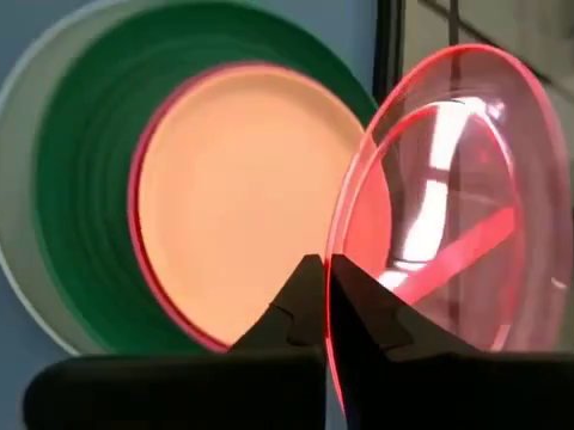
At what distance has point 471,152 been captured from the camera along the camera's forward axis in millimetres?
161

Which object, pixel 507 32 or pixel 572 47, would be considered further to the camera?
pixel 572 47

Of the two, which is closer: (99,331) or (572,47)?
(99,331)

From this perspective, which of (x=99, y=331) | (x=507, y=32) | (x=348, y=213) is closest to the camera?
(x=348, y=213)

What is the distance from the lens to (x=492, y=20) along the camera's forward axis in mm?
2366

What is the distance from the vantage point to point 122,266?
0.21 metres

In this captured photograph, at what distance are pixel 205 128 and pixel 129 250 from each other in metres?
0.09

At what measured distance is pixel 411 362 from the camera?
0.176ft

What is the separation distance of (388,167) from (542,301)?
95 mm

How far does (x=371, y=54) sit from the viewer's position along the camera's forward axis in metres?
0.38

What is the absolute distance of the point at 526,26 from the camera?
8.511 ft

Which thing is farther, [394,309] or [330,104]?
[330,104]

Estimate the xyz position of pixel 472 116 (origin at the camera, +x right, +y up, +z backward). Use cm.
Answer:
(7.6, 4.0, -15.9)

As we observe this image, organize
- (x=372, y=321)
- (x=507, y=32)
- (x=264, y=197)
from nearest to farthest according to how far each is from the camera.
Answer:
(x=372, y=321) → (x=264, y=197) → (x=507, y=32)

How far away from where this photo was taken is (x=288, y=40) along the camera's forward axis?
281mm

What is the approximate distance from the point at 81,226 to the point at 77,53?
10.3cm

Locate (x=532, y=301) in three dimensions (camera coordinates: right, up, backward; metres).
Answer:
(0.107, -0.038, -0.171)

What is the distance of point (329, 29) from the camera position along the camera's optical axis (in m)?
0.35

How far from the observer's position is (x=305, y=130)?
27.9 cm

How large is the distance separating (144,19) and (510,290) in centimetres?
24.0

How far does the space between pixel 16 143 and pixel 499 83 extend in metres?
0.23

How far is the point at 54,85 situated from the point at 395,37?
308mm

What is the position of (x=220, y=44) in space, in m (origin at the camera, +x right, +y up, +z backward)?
(-0.044, 0.114, -0.259)
